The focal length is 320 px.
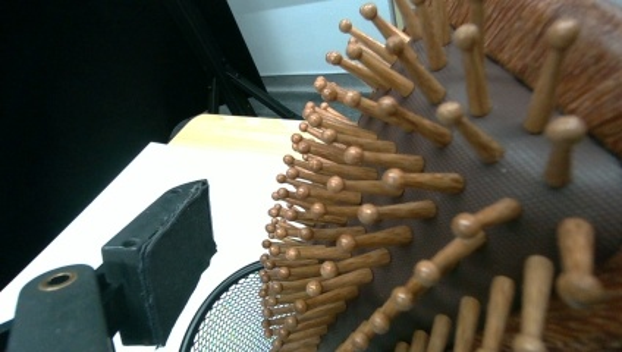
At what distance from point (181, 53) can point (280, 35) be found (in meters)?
0.45

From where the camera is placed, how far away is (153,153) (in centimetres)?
48.7

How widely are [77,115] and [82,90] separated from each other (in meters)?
0.09

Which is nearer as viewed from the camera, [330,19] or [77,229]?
[77,229]

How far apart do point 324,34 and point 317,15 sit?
0.08 metres

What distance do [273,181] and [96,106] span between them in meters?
1.14

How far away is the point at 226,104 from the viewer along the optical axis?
5.002 ft

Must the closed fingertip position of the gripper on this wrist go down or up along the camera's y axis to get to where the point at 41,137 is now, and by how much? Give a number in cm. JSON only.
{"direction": "up", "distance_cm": 13.3}

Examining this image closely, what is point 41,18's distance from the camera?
39.53 inches

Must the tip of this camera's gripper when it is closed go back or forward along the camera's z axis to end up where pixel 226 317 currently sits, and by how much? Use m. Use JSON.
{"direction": "forward", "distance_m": 0.055}

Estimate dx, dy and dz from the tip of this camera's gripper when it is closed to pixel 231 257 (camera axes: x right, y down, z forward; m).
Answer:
(-0.084, 0.072, 0.192)

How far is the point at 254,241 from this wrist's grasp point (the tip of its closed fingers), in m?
0.21

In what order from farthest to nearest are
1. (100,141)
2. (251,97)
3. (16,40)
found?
(251,97) → (100,141) → (16,40)

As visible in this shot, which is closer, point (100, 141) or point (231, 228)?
point (231, 228)

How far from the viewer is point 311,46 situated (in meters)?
1.44

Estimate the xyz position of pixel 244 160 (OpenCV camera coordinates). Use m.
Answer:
(-0.083, -0.019, 0.401)

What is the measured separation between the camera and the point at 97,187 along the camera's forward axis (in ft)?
4.00

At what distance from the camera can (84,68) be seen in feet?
3.66

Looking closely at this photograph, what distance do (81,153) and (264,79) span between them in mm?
927

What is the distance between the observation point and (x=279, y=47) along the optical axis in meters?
1.52

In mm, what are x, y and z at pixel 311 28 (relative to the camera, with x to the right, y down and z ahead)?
(6, -633, 1369)

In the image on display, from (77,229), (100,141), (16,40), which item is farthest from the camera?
(100,141)

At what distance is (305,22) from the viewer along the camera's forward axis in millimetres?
1361

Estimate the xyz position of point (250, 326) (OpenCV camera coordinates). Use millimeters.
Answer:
(-33, 82, 172)

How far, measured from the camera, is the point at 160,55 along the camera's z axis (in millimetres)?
1322

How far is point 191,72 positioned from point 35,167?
0.70 m

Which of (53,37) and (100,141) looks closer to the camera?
(53,37)
